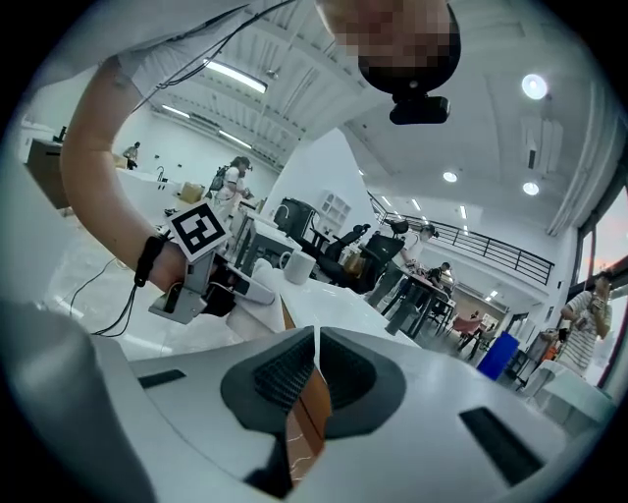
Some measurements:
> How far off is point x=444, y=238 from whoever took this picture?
~4.76m
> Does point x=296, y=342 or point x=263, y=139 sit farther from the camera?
point x=263, y=139
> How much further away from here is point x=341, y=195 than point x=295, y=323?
~3.63m
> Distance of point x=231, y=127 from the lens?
~3.35m
